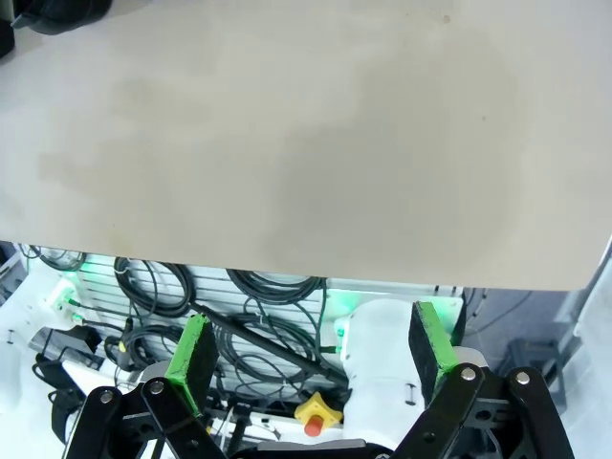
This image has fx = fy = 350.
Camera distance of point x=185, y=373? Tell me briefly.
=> 9.9 cm, roughly.
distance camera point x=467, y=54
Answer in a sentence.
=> That's 22.7 cm.
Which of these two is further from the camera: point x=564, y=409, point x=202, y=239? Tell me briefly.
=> Probably point x=564, y=409.
